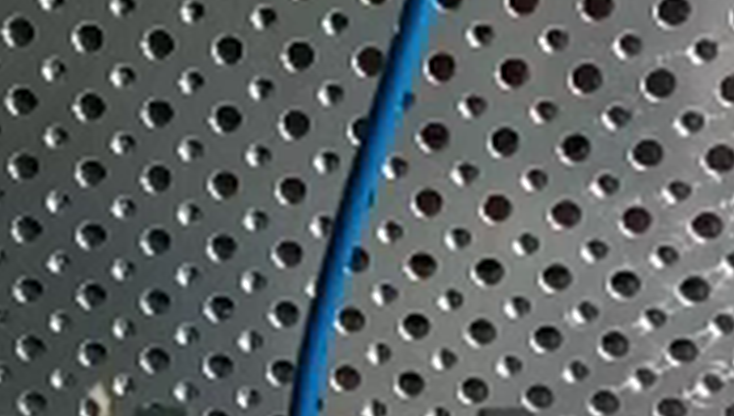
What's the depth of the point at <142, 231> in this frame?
approximately 38.2 centimeters
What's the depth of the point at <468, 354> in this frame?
approximately 39.1 centimeters
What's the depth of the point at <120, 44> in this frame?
approximately 36.4 centimeters
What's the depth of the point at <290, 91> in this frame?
approximately 36.6 centimeters
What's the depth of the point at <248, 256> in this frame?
approximately 38.4 centimeters
